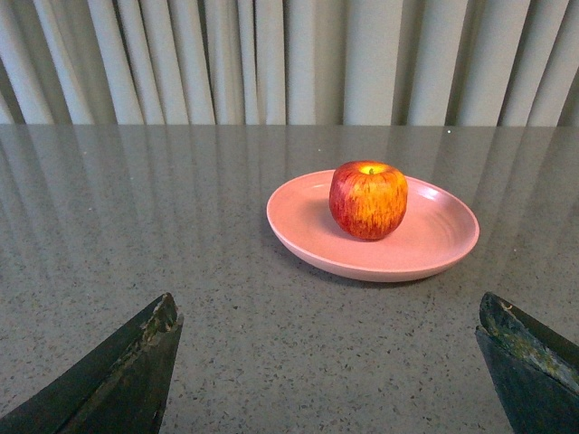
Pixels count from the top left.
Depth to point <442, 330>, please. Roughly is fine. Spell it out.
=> twenty-five centimetres
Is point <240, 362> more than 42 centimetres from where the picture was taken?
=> no
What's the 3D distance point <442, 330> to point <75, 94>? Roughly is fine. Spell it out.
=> seventy-five centimetres
